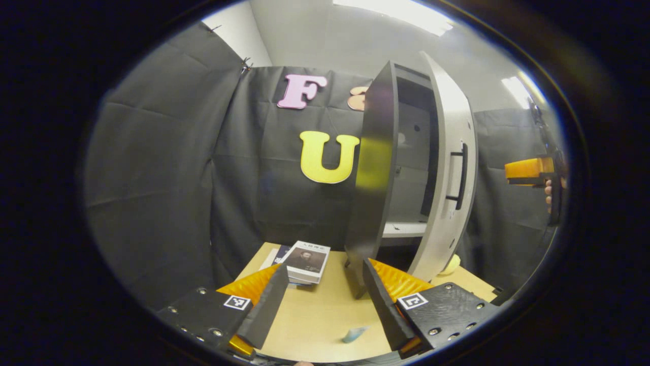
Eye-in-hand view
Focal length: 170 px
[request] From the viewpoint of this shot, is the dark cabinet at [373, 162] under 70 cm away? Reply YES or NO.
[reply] YES
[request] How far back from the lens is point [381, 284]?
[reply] roughly 9.4 cm
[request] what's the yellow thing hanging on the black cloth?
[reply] it's a big letter u.
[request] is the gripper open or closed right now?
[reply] the gripper is open.
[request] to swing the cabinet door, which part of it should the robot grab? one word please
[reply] handle
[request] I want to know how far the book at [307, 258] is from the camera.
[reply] roughly 60.8 cm
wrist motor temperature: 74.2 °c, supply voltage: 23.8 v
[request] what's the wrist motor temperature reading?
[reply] the wrist motor is at 74.2 °c.
